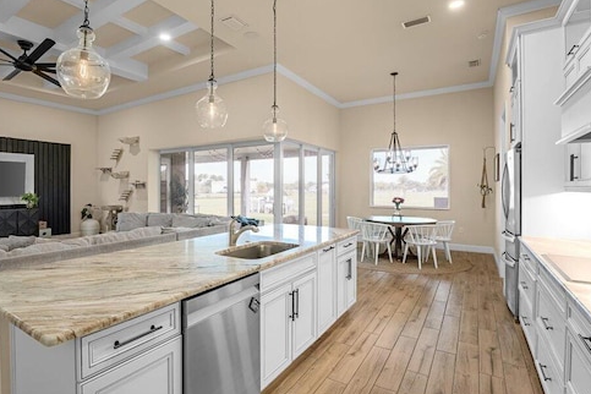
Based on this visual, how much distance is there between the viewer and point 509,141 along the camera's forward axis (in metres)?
4.22

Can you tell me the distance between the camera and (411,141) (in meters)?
7.58

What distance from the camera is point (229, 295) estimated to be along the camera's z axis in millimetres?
1708

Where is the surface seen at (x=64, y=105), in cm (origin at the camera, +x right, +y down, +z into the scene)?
(-577, -227, 744)

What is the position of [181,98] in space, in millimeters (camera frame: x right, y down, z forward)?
(-2458, -2112, 6688)

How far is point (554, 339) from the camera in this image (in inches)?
79.6

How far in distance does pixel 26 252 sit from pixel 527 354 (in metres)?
4.23

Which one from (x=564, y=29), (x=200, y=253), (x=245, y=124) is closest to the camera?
(x=200, y=253)

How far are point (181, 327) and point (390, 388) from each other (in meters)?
1.64

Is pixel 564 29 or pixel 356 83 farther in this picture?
pixel 356 83

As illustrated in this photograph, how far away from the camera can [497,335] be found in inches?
127

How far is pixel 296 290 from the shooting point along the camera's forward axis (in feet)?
7.85

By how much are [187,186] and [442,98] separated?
227 inches

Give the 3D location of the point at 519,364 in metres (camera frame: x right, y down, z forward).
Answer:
(1.69, 1.28, 2.77)

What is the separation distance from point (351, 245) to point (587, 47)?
7.37 ft

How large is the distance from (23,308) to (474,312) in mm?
4016

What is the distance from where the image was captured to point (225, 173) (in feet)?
21.3

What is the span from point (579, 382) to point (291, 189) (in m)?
5.12

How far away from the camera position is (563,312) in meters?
1.82

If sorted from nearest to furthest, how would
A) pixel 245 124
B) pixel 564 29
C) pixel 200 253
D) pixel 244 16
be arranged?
pixel 200 253 < pixel 564 29 < pixel 244 16 < pixel 245 124

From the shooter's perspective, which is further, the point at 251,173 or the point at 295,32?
the point at 251,173

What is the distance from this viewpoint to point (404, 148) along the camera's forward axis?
7.68 meters

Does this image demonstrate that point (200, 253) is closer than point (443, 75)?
Yes
